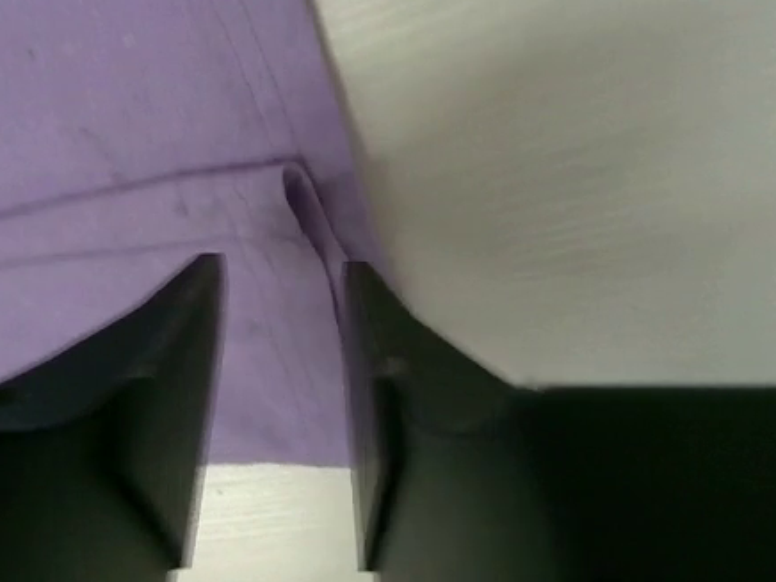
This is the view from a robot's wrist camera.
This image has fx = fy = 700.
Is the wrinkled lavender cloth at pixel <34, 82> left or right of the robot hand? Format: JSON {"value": "left"}
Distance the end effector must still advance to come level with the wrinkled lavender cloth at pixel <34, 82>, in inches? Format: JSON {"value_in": 2.2}
